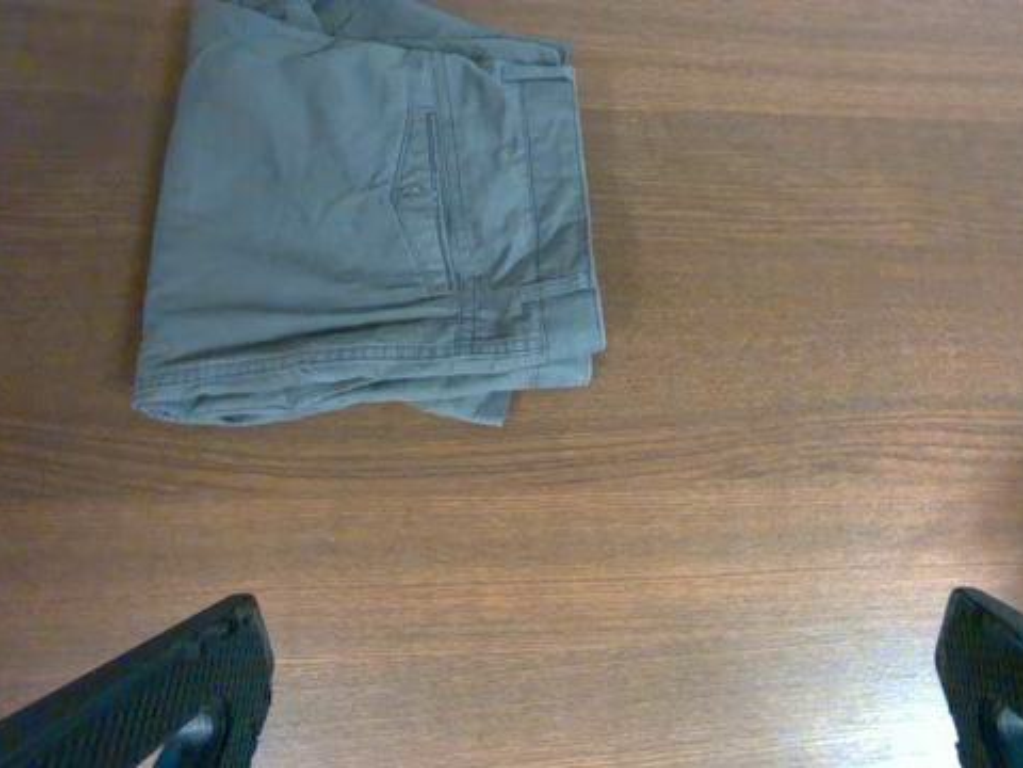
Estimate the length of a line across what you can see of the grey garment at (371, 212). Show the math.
True span ≈ 27.1 cm
Edge pixels: (158, 212), (587, 212)
Span in pixels = 587 - 158 = 429 px
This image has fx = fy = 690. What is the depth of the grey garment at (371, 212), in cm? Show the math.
Depth = focal length * true span / span in pixels = 690 * 27.1 / 429 = 43.6 cm
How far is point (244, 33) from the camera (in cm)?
45.8
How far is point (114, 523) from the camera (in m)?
0.414
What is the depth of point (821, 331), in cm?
49.4
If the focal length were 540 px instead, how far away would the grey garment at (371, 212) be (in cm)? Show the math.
Depth = focal length * true span / span in pixels = 540 * 27.1 / 429 = 34.1 cm
